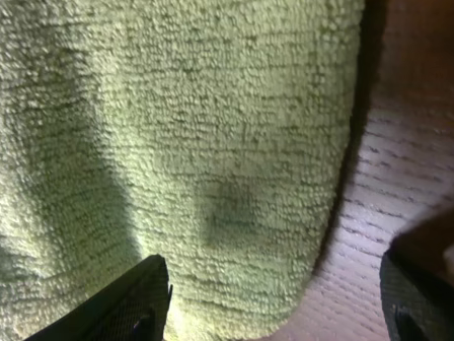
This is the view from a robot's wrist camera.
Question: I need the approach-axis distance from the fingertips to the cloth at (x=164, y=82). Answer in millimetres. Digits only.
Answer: 22

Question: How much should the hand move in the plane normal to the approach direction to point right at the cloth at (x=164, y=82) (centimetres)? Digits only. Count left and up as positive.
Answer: 3.0, 5.2

